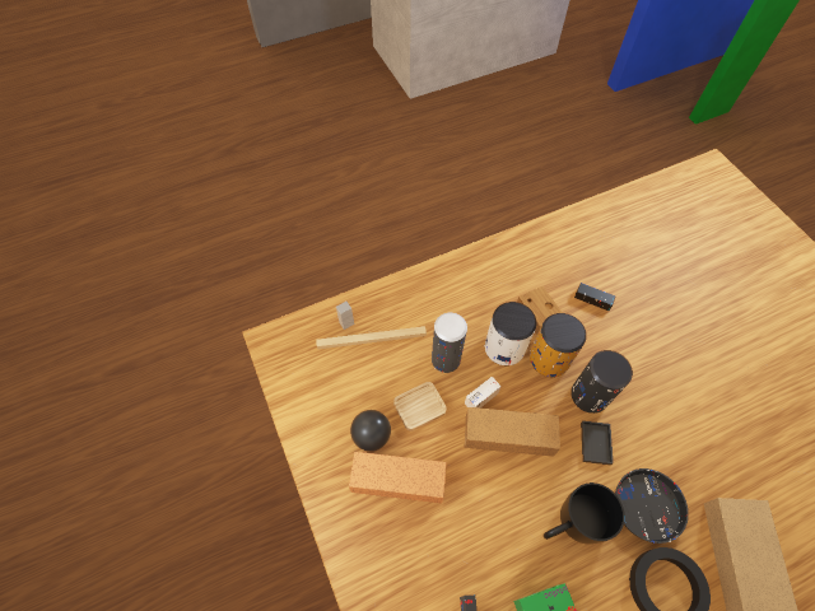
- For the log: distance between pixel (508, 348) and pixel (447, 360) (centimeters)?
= 11
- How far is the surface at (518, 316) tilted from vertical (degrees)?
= 90
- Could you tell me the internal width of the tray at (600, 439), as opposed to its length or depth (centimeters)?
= 4
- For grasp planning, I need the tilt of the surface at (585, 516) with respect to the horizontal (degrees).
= 0
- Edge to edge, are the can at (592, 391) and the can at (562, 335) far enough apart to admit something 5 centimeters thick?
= No
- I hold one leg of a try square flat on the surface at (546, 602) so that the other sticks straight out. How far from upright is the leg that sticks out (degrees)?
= 0
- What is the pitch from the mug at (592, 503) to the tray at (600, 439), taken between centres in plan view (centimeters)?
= 12
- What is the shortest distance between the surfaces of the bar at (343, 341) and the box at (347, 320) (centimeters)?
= 2
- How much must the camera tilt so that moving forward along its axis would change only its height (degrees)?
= 30
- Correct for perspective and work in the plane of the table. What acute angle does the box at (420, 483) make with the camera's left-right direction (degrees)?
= 7
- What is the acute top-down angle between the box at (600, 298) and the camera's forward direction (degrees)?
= 64
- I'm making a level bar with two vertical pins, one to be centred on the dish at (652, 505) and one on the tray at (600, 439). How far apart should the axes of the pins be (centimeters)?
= 12
